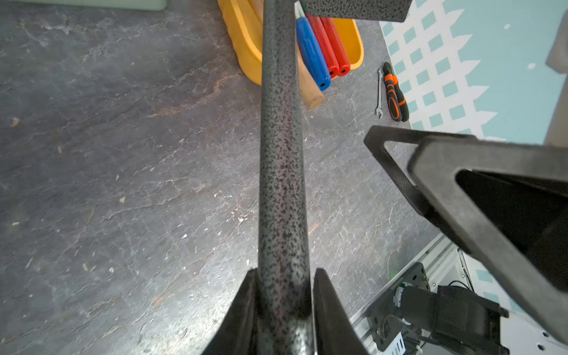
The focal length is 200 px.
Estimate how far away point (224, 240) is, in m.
0.266
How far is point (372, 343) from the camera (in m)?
0.356
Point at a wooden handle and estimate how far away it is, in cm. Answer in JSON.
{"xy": [310, 93], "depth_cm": 25.2}
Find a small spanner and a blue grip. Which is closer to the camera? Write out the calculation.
Small spanner: at (379, 98), depth ≈ 50.3 cm
Blue grip: at (312, 56), depth ≈ 27.5 cm
Compare the depths: 27.5 < 50.3
Answer: blue grip
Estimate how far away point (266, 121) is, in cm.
10.1
